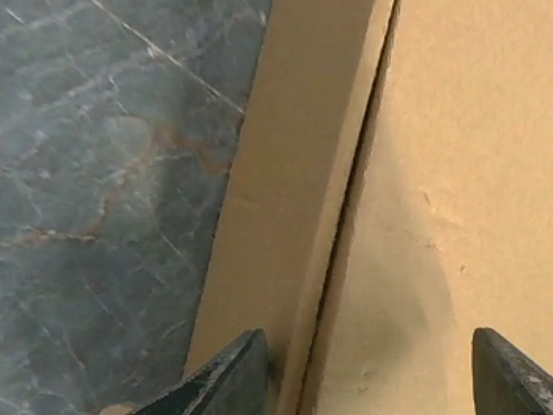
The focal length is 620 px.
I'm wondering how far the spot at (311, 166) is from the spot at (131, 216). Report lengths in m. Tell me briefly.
The Euclidean distance from the spot at (131, 216) to the spot at (311, 166) measures 0.061 m.

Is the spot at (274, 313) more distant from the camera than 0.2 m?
no

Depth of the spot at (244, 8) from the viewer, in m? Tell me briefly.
Measured from the camera, the spot at (244, 8) is 0.197 m away.

